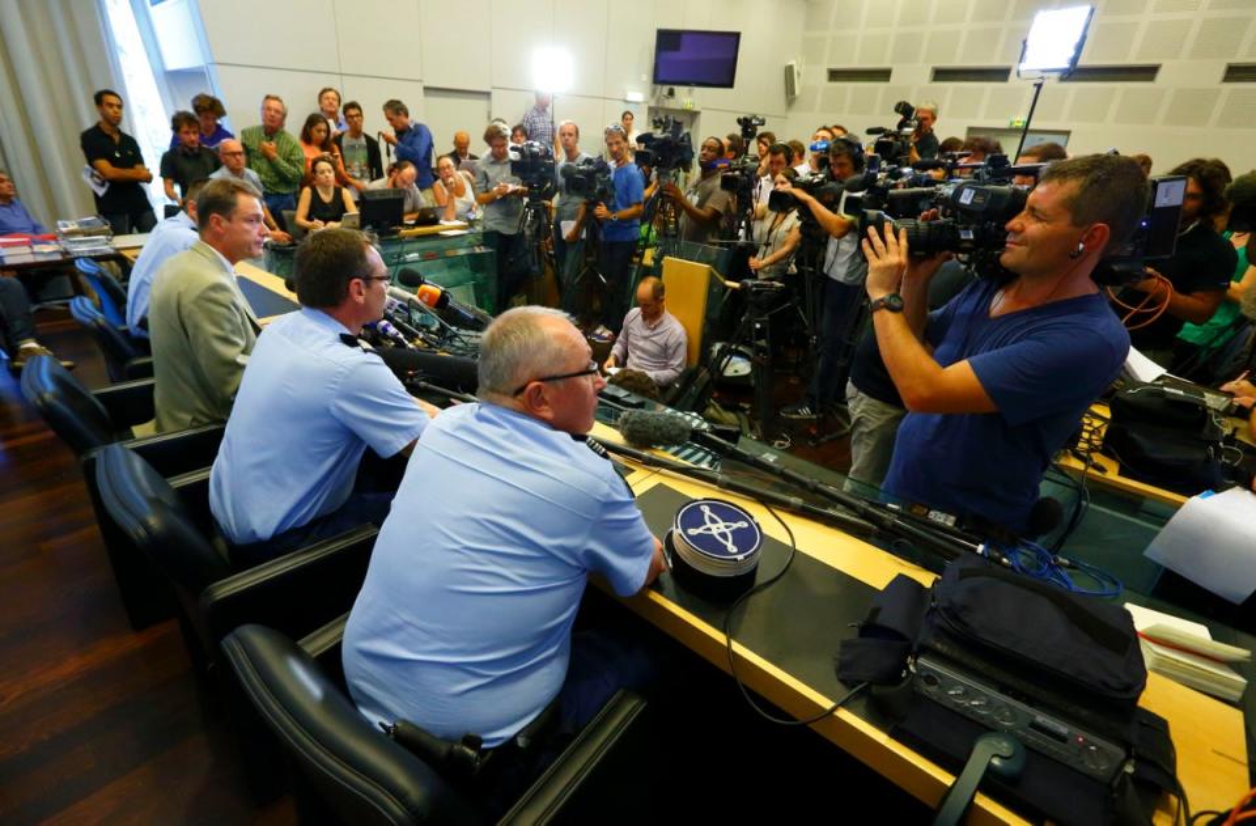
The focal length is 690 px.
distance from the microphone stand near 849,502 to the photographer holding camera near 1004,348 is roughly 0.47m
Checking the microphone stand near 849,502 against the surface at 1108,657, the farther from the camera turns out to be the microphone stand near 849,502.
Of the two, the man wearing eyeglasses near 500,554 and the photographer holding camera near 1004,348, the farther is the photographer holding camera.
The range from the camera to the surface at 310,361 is 1.63m.
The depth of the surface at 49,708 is 1.92m.
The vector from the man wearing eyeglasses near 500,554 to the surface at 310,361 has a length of 0.78m.
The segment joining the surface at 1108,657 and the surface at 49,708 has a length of 2.56m.
